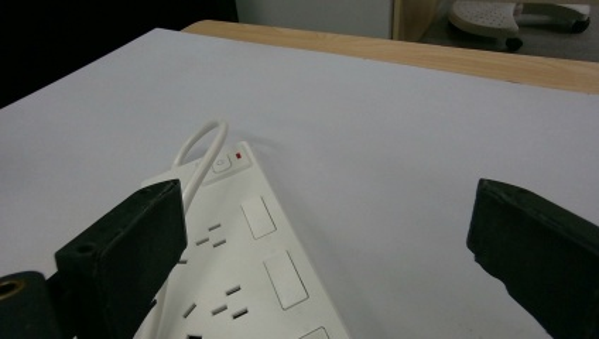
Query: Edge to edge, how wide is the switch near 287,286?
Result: 1.3 centimeters
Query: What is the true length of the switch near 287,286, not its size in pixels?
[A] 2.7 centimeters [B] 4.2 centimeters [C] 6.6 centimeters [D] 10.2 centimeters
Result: A
